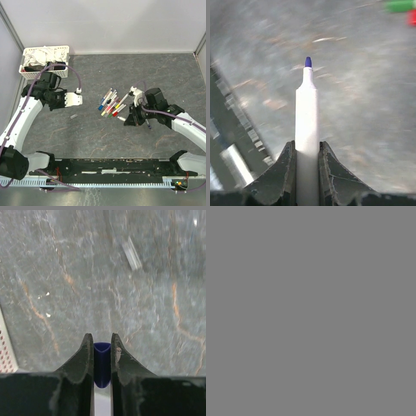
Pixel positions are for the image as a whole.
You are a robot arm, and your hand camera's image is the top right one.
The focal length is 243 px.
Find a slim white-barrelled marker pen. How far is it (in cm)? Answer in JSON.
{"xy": [307, 108], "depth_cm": 13.0}
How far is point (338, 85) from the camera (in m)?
0.270
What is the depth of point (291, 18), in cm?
29.6
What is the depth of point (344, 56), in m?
0.264
